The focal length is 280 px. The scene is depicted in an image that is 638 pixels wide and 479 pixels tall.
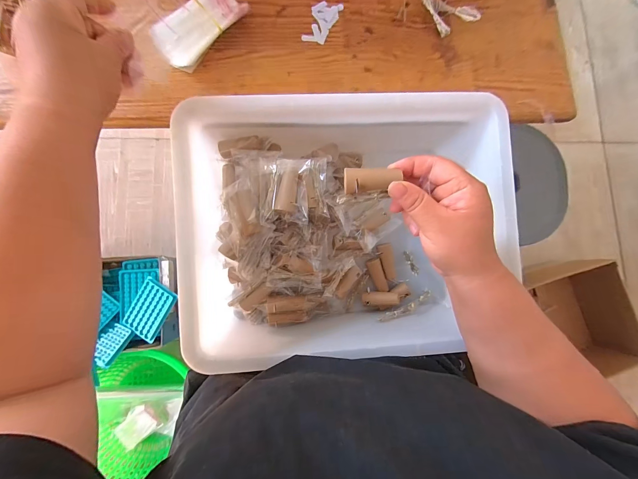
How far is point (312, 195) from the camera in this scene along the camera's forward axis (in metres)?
0.322

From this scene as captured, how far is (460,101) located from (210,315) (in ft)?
1.347

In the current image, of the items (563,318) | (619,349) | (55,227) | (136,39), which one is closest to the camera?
(55,227)

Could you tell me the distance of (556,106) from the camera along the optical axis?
13.84 inches

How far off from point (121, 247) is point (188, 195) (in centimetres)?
65.7

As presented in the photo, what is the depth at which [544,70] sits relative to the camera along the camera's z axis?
1.164 ft

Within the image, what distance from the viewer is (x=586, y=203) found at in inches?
37.22

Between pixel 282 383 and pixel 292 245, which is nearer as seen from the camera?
pixel 282 383

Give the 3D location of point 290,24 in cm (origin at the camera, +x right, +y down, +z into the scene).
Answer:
(-3.5, -26.1, 33.5)

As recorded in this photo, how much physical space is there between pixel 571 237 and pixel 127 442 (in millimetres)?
1422

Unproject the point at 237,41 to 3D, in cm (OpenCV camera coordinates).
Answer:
(-9.5, -23.0, 32.1)

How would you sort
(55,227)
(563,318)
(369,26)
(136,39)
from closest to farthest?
1. (55,227)
2. (136,39)
3. (369,26)
4. (563,318)

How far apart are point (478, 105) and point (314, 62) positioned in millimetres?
197

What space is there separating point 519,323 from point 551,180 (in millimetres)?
564

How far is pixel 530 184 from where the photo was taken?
65.7 cm

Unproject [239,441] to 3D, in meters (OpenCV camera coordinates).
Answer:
(-0.052, 0.133, 0.182)

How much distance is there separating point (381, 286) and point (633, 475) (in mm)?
259

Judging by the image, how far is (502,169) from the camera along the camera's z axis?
12.26 inches

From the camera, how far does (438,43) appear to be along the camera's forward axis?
1.155 feet

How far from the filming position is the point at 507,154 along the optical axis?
0.312m

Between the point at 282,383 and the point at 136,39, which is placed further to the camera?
the point at 136,39

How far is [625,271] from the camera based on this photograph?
91.7 centimetres

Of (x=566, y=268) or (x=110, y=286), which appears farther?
(x=566, y=268)
